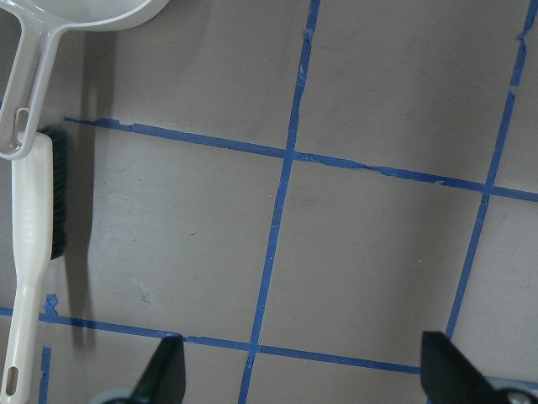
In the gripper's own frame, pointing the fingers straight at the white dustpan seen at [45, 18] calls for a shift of 22.8 cm to the left and 20.8 cm up.
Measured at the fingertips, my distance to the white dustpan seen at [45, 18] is 38.9 cm.
